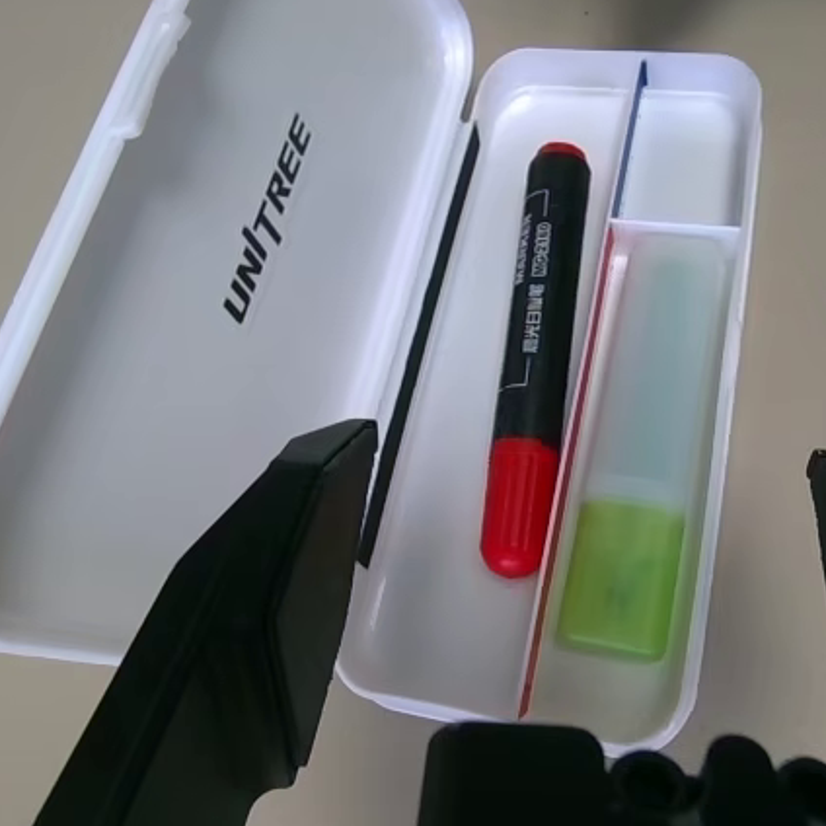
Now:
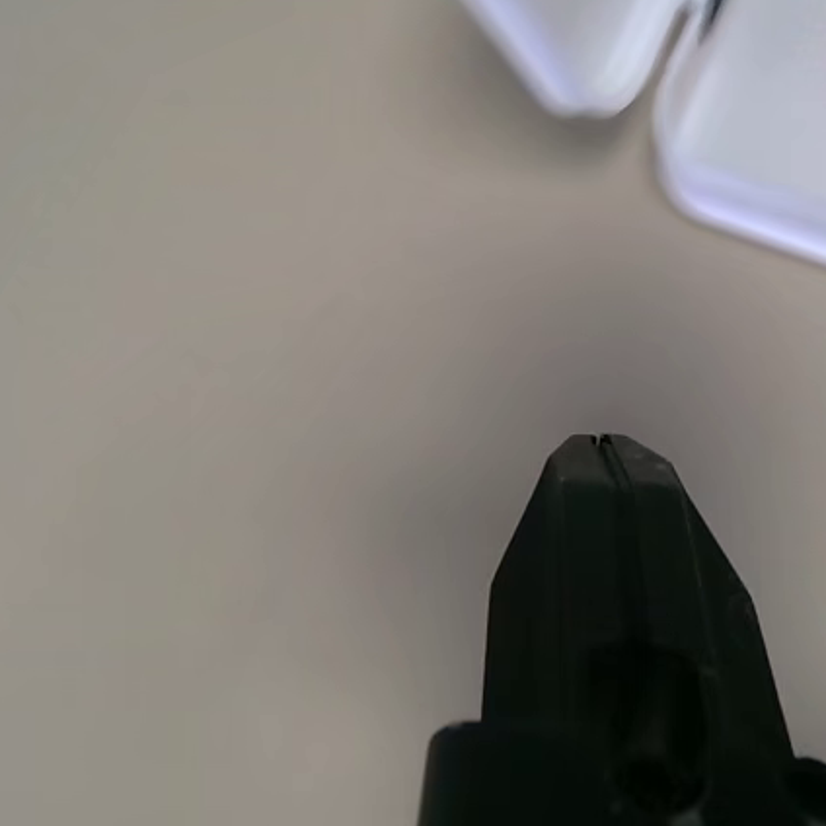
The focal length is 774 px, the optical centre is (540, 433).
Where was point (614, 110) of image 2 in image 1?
hidden
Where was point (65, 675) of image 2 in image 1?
out of view
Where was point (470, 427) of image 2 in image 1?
out of view
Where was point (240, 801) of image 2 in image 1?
out of view
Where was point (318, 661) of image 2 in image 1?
out of view
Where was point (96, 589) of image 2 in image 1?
out of view
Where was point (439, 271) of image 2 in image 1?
hidden
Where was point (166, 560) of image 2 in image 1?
out of view
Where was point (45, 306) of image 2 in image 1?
out of view
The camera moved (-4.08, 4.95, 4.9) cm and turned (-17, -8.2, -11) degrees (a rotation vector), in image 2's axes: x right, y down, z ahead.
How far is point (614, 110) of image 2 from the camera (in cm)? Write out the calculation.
Same point in image 1: hidden, so can't triangulate
Depth ≈ 14.8 cm
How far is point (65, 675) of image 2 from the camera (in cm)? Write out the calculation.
Same point in image 1: out of view, so can't triangulate
Depth ≈ 17.1 cm
